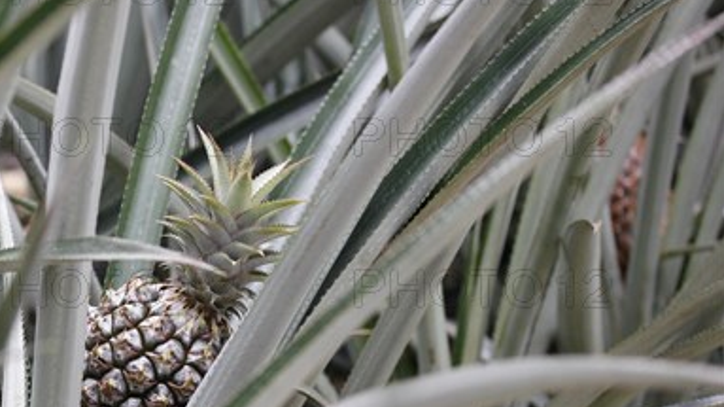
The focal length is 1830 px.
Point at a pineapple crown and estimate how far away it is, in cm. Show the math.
Pixel: (227, 228)
Edge pixels: (218, 311), (248, 141)
Span in the image = √((248 − 218)² + (311 − 141)²) = 173 px
Real span ≈ 11.5 cm
Depth = focal length × real span ÷ span in the image = 1830 × 11.5 ÷ 173 = 121.6 cm
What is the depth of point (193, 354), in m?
1.217
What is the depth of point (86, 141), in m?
1.036
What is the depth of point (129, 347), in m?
1.218
